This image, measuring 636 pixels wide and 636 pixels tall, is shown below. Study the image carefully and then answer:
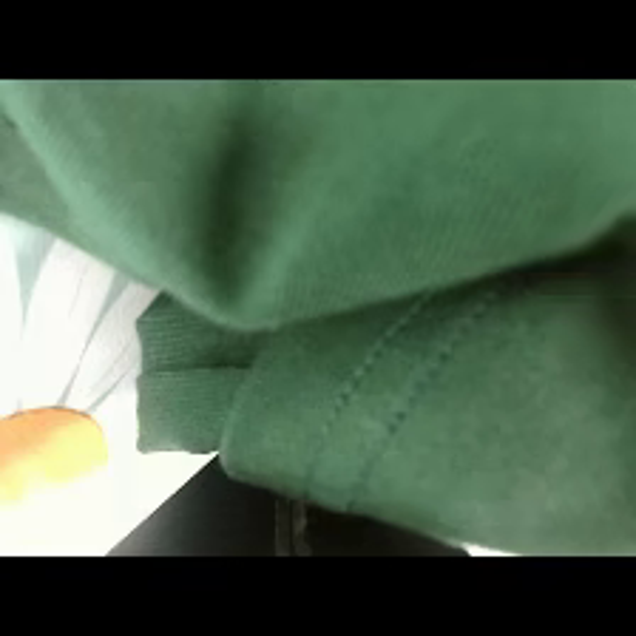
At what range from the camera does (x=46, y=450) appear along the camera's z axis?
13.3 centimetres

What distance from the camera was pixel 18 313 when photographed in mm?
115

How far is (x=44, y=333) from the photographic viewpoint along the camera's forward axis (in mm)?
120

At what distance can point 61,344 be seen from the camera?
0.404 ft

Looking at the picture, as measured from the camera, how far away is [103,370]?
0.435ft

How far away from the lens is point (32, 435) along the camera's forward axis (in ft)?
0.424

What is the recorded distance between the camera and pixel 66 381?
0.128 m

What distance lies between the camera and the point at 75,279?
11.9 centimetres

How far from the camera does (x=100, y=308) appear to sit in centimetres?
12.5
